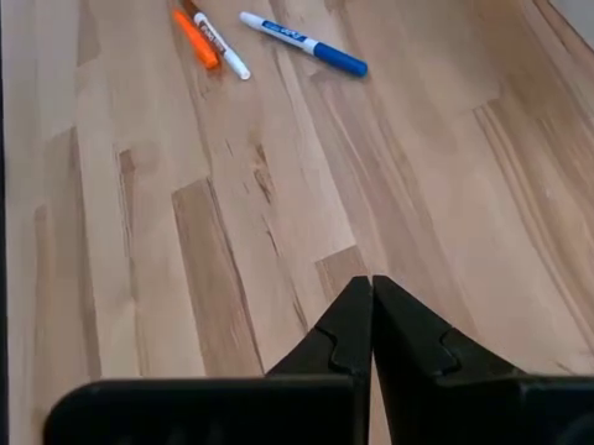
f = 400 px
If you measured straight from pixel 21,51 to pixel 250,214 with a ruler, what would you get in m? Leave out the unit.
0.375

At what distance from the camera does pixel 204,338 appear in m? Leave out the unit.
0.290

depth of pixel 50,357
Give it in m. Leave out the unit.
0.340

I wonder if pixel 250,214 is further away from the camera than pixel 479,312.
Yes

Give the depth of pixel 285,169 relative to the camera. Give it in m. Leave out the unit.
0.302

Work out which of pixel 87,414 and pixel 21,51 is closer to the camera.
pixel 87,414

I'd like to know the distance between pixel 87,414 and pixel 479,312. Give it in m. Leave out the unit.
0.228

